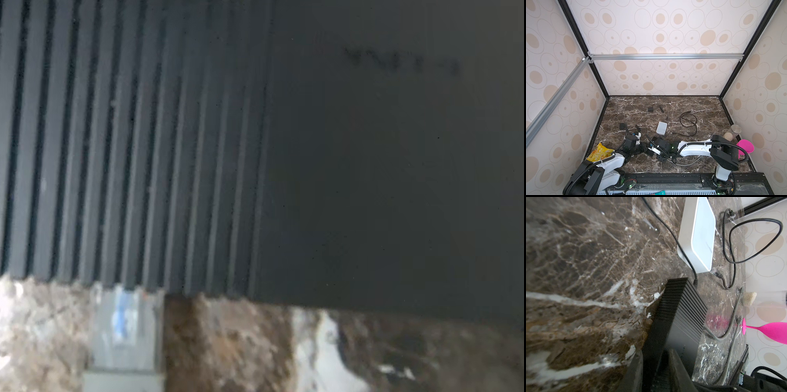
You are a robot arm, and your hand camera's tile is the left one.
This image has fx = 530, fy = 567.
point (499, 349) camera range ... 12 cm
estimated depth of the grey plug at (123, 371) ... 8 cm
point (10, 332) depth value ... 9 cm
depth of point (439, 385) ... 12 cm
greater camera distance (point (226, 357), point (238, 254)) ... point (226, 357)
